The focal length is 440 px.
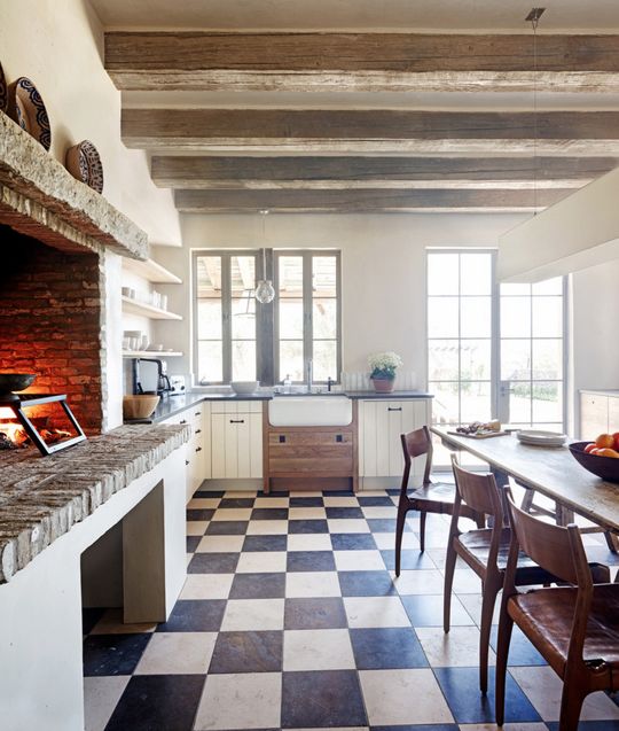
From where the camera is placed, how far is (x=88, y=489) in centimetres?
142

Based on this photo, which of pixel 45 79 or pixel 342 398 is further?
pixel 342 398

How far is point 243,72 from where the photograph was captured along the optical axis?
239cm

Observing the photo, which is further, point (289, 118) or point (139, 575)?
point (289, 118)

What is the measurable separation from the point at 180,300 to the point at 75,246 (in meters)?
2.64

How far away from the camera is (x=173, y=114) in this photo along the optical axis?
300 centimetres

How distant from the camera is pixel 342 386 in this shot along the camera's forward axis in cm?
482

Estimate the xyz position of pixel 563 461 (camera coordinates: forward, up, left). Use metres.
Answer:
(2.09, -0.46, -1.21)

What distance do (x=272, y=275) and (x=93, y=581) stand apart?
11.2 ft

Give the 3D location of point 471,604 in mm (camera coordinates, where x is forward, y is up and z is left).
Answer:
(2318, -1256, -855)

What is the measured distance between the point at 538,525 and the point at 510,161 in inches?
137

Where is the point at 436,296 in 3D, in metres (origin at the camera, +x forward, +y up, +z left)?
(4.90, 0.77, -1.41)

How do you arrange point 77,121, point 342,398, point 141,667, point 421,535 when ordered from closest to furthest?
point 141,667
point 77,121
point 421,535
point 342,398

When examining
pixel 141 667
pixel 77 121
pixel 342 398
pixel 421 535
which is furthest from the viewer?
pixel 342 398

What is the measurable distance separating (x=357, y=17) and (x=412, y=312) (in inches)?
116

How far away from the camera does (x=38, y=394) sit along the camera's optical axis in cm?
232

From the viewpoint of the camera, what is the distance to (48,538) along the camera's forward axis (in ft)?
3.86

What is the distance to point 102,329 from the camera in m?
2.39

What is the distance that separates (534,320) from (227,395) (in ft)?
11.3

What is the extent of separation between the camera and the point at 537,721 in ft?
5.14

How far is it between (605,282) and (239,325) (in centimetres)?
402

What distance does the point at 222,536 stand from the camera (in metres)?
3.22
